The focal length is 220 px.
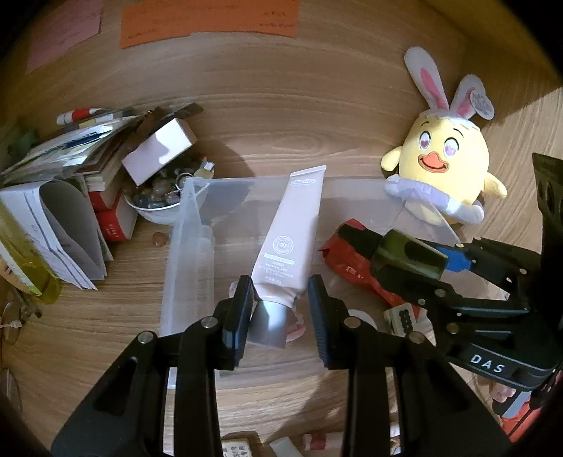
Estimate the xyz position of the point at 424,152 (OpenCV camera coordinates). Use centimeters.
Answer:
(20.2, -10.6, 24.4)

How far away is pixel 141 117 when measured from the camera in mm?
173

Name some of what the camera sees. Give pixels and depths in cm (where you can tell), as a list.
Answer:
- white box (158, 154): 17.7 cm
- clear plastic bin (175, 246)
- yellow-green bottle (27, 260)
- pale pink cream tube (291, 229): 13.6 cm

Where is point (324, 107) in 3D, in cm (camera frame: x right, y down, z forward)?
(5.9, -16.3, 25.9)

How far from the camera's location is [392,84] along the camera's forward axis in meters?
0.241

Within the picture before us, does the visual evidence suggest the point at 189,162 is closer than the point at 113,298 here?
No

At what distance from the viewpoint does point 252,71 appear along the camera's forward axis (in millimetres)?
204

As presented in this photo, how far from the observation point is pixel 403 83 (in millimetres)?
240

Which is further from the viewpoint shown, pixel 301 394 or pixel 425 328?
pixel 425 328

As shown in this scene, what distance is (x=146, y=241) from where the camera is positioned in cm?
21.8

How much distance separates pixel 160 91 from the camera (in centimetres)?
18.8

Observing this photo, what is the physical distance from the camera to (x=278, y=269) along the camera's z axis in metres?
0.119

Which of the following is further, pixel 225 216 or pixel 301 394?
pixel 225 216

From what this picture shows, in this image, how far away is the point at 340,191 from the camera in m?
0.214

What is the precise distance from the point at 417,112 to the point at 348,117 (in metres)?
0.142

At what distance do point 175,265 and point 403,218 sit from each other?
265 millimetres

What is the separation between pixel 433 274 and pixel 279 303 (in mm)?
98

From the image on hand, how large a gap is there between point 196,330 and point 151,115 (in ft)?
0.650
